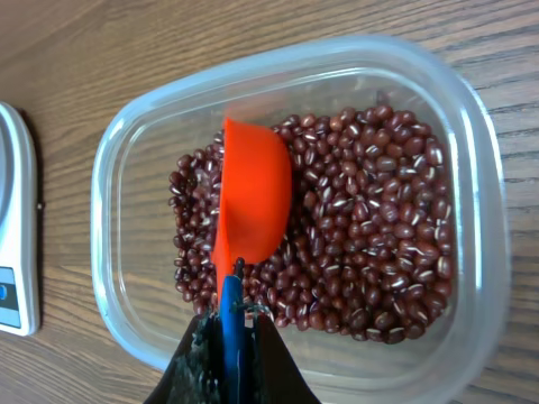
The bowl at (328, 74) is on the left or the right of the end effector? Use a full sentence.
The bowl at (328, 74) is positioned to the gripper's right.

From the tips of the fingers, how far is it to the scoop? Use a full sentence.
The gap from the gripper tips to the scoop is around 61 mm.

How much approach distance remains between the fingertips and the bowl at (328, 74)? Use a full sentence.
Along the gripper's pointing direction, the bowl at (328, 74) lies ahead of the fingertips by 54 mm.

